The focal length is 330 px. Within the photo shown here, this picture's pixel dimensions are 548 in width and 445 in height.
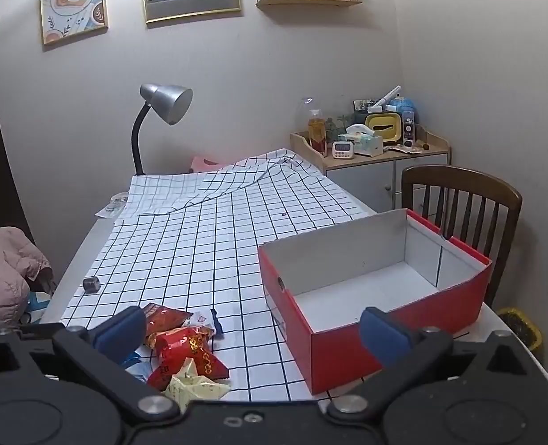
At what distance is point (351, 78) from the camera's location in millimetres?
1369

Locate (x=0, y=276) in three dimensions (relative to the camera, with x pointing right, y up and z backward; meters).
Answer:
(-0.937, -0.177, -0.838)

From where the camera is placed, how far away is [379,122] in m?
1.299

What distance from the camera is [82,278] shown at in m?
0.661

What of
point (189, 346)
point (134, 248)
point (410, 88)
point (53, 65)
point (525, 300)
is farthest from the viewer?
point (410, 88)

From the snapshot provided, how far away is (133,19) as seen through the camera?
1056 millimetres

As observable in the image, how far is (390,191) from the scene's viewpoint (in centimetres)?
123.4

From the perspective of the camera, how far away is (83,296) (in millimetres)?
596

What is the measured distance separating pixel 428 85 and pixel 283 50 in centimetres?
65.0

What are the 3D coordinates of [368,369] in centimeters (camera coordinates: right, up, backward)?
(11.9, -18.0, -37.0)

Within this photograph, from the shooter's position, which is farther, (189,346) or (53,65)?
(53,65)

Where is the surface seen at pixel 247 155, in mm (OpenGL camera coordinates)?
(-110, 287, -1390)

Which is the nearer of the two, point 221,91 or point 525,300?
point 525,300

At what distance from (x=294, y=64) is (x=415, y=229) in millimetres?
1030

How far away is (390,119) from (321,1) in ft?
1.907

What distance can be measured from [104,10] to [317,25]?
0.895m

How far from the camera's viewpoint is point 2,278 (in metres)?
0.834

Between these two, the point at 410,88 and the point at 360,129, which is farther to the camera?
the point at 410,88

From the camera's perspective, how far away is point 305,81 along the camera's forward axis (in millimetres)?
1331

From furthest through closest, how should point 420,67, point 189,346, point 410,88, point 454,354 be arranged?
1. point 410,88
2. point 420,67
3. point 189,346
4. point 454,354

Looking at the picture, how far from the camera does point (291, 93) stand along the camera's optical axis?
1337 millimetres

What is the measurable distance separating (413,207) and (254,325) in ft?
2.868

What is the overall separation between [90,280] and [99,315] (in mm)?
106
